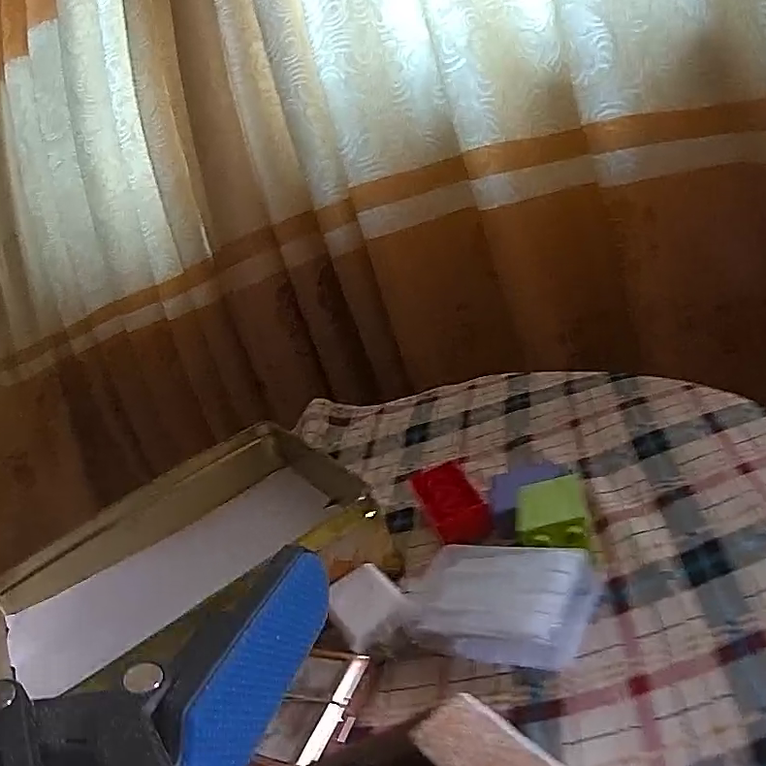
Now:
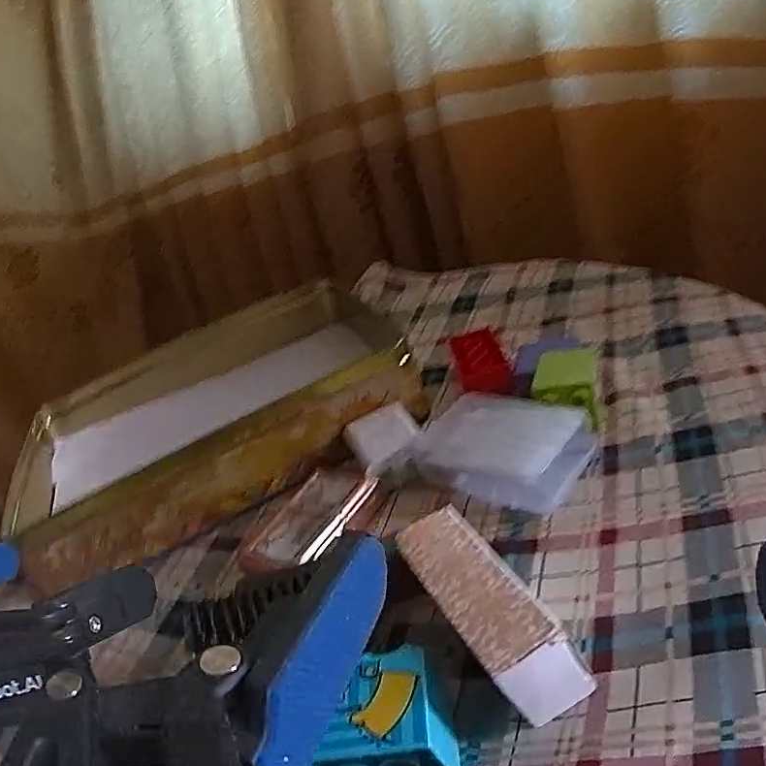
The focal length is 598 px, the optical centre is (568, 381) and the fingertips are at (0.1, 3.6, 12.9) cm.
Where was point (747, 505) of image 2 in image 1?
out of view
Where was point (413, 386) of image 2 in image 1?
[384, 540]
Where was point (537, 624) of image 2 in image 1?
out of view
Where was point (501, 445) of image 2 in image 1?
[498, 601]
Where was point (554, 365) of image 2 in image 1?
[537, 500]
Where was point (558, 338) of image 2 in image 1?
[529, 464]
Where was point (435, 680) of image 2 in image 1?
out of view
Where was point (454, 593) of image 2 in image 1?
out of view
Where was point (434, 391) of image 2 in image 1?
[405, 540]
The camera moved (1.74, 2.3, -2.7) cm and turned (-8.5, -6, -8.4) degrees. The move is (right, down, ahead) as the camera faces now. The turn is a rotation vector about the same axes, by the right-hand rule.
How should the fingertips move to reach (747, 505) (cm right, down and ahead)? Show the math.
In image 1: out of view, so can't triangulate
Estimated depth: about 23.4 cm
Right of the camera: about 7.3 cm
Down from the camera: about 5.1 cm
Offset = (right, down, depth) - fingertips = (7.3, 5.1, 23.4) - (0.1, 3.6, 12.9) = (7.2, 1.5, 10.5) cm
Between the fingers? no
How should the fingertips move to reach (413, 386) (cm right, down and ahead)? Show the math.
In image 1: (384, 540)
Lens distortion: too large to triangulate
Estimated depth: about 34.0 cm
Right of the camera: about -9.0 cm
Down from the camera: about 0.3 cm
Offset = (right, down, depth) - fingertips = (-9.0, 0.3, 34.0) - (0.1, 3.6, 12.9) = (-9.1, -3.3, 21.1) cm
Between the fingers? no
